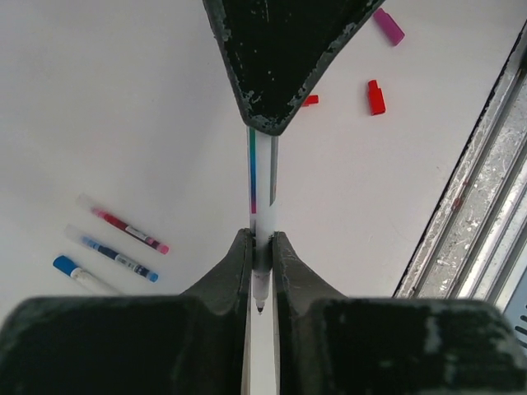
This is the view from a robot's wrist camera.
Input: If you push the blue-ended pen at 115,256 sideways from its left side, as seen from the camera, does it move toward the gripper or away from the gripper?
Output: toward the gripper
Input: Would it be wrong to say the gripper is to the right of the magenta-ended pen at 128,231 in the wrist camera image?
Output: no
